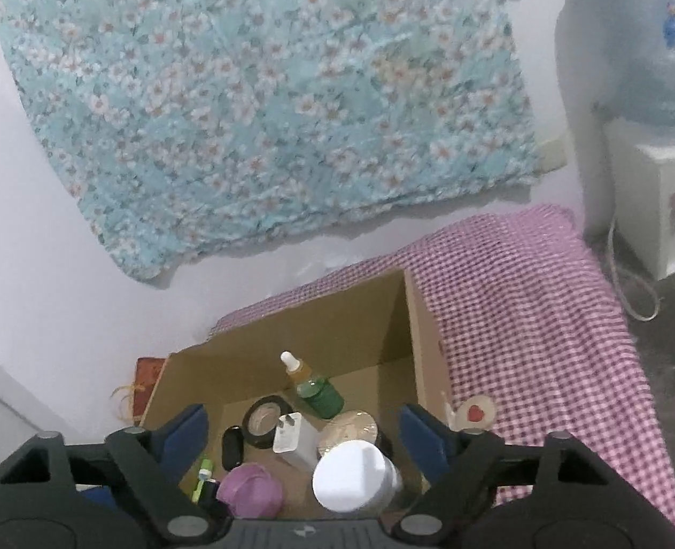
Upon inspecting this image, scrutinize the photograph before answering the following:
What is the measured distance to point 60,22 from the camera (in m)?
0.677

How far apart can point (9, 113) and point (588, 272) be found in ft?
4.484

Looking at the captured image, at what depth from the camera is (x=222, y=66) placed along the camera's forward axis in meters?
0.791

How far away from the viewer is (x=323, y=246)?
3.632ft

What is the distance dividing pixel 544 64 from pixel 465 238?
590 mm

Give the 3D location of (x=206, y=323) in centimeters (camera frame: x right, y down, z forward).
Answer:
(-45.5, 16.7, 132.7)

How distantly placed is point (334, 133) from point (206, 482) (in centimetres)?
76.3

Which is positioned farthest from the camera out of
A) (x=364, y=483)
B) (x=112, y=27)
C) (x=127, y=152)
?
(x=127, y=152)

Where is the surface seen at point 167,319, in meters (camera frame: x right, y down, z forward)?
(-0.549, 0.141, 1.207)

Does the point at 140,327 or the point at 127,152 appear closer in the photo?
the point at 127,152

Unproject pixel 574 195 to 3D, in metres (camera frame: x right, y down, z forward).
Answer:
(0.638, -0.225, 0.923)

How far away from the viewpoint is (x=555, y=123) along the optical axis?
819mm

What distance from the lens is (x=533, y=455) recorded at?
0.077m

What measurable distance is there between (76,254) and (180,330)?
438 mm

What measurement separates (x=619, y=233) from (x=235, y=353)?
1.073 metres

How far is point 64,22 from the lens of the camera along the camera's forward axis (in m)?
0.681

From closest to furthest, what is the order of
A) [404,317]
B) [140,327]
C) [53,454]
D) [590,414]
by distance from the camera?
[53,454]
[590,414]
[404,317]
[140,327]

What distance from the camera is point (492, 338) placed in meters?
0.385

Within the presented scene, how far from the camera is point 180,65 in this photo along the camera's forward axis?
785 millimetres

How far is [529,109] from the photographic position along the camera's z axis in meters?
0.793

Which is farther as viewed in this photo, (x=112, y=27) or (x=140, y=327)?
(x=140, y=327)

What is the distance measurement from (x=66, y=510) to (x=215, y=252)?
1.150m

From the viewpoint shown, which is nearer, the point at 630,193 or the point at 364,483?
the point at 364,483
